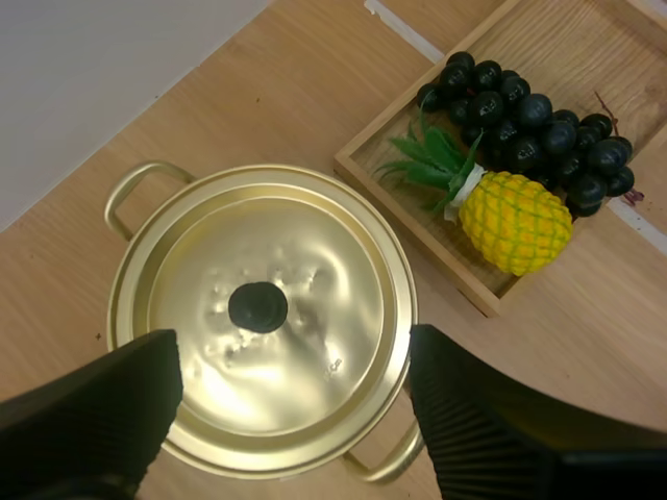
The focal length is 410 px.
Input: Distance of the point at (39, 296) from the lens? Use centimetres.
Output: 30.2 cm.
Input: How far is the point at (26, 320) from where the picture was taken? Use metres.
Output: 0.299 m.
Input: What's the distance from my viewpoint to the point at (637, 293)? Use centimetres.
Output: 29.4 cm.
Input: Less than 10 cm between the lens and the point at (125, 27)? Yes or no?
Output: No.
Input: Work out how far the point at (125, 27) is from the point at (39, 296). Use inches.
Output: 8.0 in.
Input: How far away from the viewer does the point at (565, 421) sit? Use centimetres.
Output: 6.1 cm.
